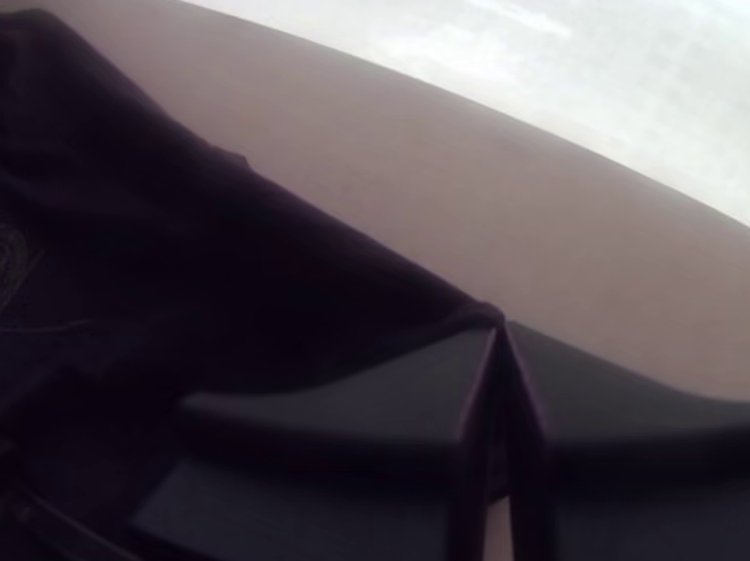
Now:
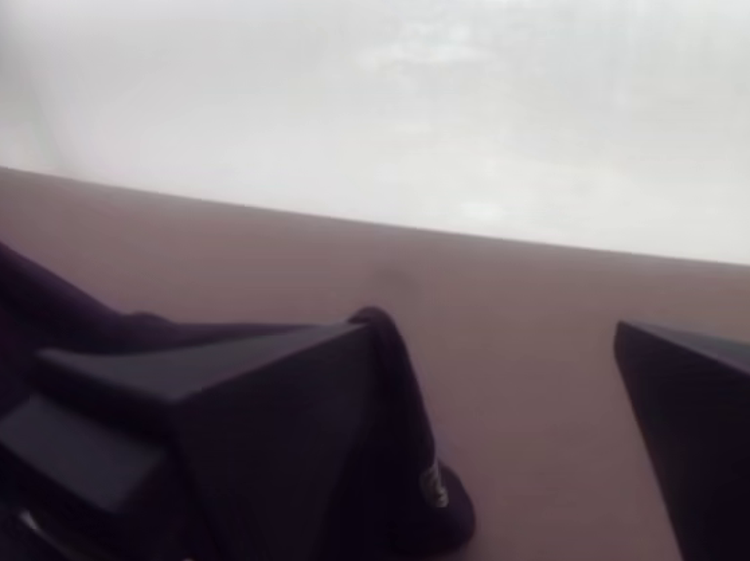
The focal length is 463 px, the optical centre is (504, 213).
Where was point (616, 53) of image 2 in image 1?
[697, 50]
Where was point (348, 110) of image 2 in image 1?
[477, 28]
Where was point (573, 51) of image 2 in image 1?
[668, 39]
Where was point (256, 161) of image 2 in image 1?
[369, 47]
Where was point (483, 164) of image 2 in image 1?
[567, 106]
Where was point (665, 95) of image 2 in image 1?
[722, 94]
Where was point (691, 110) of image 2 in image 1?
[737, 111]
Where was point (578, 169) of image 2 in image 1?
[639, 133]
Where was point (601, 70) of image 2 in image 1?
[683, 59]
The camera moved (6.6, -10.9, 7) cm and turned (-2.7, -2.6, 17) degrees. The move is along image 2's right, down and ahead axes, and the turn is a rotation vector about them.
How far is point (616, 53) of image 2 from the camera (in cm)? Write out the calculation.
In image 1: (697, 50)
Lens distortion: too large to triangulate
Depth ≈ 30.5 cm
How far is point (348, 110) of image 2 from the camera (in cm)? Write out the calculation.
In image 1: (477, 28)
Lens distortion: too large to triangulate
Depth ≈ 36.5 cm
